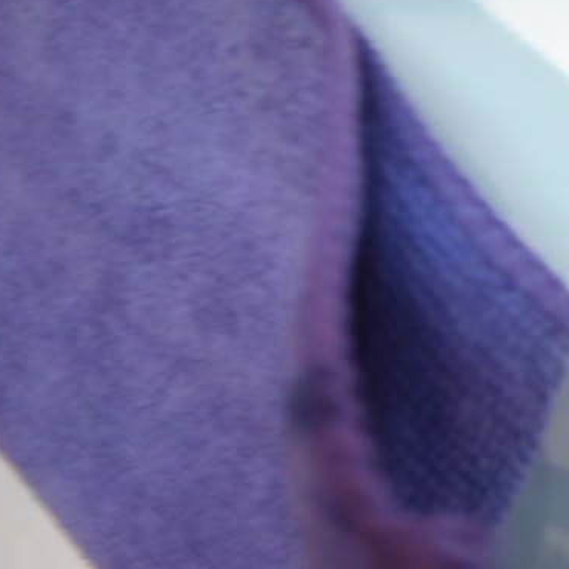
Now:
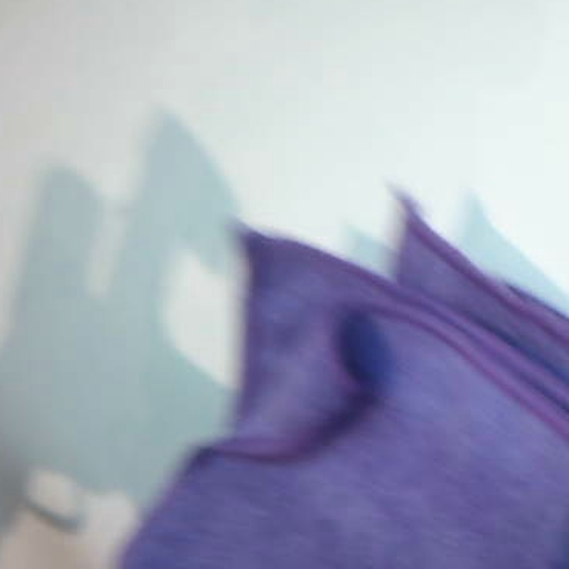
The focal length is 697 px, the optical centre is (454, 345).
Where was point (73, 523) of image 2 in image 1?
out of view
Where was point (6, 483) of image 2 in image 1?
out of view
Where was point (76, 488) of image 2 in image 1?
out of view
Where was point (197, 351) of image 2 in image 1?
out of view
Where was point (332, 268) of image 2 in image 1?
out of view
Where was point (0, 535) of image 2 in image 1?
out of view
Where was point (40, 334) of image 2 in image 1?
out of view
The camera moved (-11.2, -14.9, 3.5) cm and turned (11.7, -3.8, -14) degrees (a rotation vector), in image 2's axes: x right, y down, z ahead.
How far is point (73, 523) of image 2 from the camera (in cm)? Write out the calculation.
In image 1: out of view, so can't triangulate
Depth ≈ 30.3 cm
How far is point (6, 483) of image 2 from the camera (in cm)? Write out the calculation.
In image 1: out of view, so can't triangulate
Depth ≈ 34.1 cm
